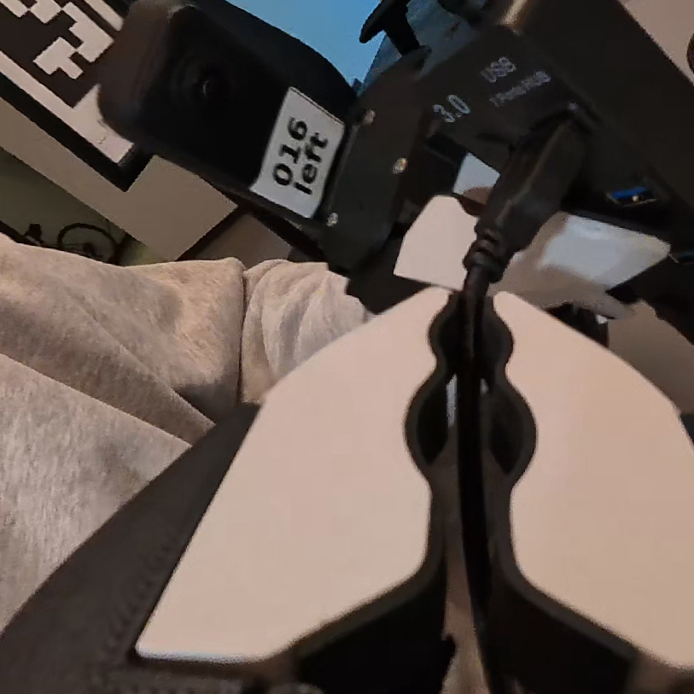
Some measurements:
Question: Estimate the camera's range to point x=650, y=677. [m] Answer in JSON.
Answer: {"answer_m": 0.060}

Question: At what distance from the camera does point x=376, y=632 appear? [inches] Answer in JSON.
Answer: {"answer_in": 2.7}

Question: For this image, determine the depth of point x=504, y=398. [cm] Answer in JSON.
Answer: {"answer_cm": 9.8}

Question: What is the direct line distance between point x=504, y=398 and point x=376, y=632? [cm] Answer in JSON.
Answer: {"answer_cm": 4.1}

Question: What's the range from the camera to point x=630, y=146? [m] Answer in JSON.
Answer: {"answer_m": 0.123}

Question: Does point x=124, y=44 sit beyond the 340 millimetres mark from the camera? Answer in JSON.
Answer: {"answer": false}

